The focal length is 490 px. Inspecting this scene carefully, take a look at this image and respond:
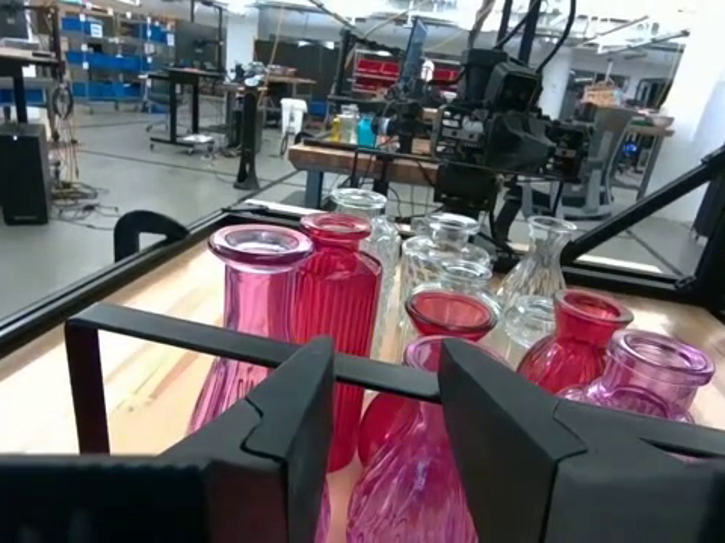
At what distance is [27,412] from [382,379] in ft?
1.107

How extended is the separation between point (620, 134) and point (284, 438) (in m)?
4.214

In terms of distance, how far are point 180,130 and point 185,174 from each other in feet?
3.495

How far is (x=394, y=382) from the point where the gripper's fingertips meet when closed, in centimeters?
0.8

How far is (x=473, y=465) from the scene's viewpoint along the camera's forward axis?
0.282 feet

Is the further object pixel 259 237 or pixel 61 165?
pixel 61 165

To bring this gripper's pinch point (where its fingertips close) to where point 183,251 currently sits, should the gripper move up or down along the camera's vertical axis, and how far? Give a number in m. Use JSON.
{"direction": "up", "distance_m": 0.048}

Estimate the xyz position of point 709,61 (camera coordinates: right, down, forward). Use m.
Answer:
(3.050, -1.856, 4.363)

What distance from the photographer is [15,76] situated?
344.8cm

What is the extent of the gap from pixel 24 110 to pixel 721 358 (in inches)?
171.46

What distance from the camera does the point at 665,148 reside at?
4653 millimetres

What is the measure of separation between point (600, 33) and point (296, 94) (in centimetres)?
291.0

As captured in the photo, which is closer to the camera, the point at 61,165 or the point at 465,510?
the point at 465,510

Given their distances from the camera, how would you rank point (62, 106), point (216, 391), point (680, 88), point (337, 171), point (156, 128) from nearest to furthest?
point (216, 391) < point (337, 171) < point (62, 106) < point (680, 88) < point (156, 128)

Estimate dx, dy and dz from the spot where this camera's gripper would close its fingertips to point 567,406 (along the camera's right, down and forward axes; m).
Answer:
(0.023, 0.000, -0.036)

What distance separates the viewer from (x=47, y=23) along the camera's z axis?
4.013 m

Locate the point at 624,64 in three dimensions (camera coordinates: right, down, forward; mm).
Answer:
(2408, -1911, 4543)

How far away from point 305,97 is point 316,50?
1.565 feet

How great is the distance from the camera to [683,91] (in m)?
4.470

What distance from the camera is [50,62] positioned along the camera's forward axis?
3582 mm

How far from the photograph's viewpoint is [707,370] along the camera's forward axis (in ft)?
0.500

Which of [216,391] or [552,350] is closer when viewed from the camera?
[216,391]

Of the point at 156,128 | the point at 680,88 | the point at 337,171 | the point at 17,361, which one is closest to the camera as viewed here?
the point at 17,361

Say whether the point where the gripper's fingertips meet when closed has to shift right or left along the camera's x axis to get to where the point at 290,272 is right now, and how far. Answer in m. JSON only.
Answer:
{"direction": "left", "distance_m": 0.031}

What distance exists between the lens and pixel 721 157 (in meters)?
0.692

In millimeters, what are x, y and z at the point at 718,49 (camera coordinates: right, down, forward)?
(3097, -1942, 4320)

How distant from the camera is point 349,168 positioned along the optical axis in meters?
1.897
